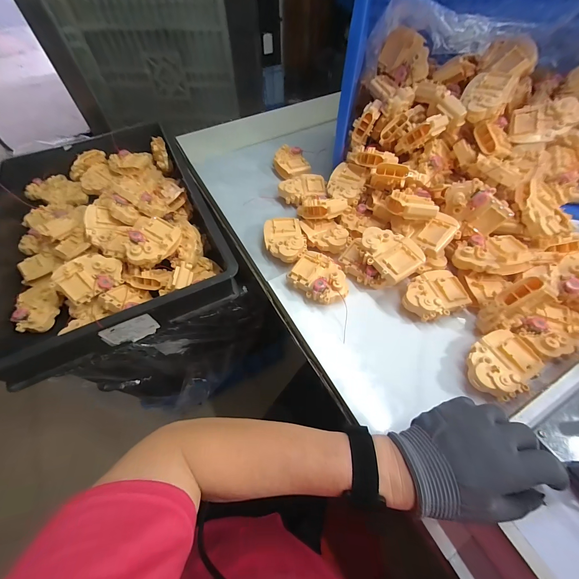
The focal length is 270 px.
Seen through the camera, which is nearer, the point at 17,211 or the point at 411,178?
the point at 411,178

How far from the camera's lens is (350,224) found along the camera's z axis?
0.50 meters

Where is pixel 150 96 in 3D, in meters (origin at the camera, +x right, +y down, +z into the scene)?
(-0.787, -1.095, 1.531)

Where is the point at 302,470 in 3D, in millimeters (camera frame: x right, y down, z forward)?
(11, 155, 231)

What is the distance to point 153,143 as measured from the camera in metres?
0.70

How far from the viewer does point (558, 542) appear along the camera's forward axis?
232mm

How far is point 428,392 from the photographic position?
1.206 ft

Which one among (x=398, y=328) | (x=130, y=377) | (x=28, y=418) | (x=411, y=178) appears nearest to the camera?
(x=398, y=328)

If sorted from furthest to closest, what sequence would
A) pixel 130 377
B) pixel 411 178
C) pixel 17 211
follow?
pixel 17 211
pixel 130 377
pixel 411 178

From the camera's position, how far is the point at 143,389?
29.67 inches

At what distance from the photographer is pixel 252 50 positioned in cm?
137.4

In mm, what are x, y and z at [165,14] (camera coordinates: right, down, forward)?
(-595, -1315, 1293)

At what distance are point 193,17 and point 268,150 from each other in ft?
3.99

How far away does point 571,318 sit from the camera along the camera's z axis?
15.53 inches

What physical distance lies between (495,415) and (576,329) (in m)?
0.26

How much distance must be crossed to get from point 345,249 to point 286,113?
497 mm

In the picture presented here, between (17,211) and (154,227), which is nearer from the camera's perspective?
(154,227)

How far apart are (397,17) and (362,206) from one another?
0.996 ft

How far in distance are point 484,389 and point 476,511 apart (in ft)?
0.58

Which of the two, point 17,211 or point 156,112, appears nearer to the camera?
point 17,211

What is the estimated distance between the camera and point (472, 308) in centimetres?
43.4

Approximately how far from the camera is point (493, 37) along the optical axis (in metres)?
0.45

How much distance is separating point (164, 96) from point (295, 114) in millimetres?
1239
